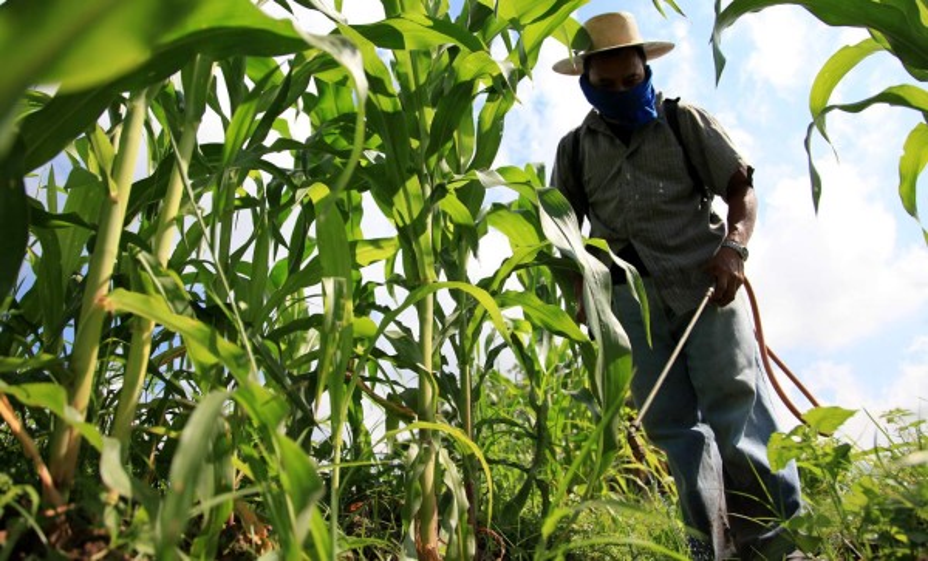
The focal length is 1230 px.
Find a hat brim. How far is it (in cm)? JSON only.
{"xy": [579, 57], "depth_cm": 345.5}
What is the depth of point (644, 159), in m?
3.444
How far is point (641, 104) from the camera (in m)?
3.408
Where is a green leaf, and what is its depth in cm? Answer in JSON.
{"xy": [594, 303], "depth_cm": 237.2}
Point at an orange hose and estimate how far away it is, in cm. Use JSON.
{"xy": [775, 359], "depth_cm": 358.5}
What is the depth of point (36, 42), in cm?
162.5
